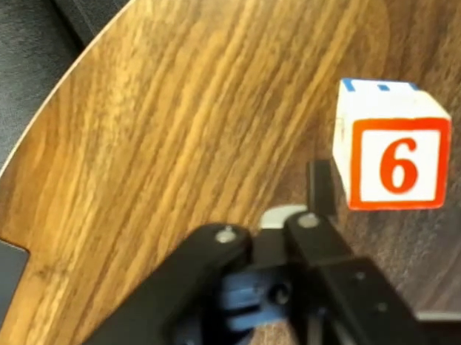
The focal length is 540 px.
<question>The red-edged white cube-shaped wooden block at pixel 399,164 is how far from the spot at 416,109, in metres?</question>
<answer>0.02 metres</answer>
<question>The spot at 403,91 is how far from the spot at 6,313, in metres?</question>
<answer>0.20 metres</answer>
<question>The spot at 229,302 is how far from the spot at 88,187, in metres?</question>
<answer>0.14 metres</answer>
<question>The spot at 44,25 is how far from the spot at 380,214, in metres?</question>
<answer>0.97 metres</answer>
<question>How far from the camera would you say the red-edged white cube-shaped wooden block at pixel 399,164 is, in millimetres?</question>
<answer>158 millimetres</answer>
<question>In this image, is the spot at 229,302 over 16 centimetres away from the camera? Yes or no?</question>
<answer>no</answer>
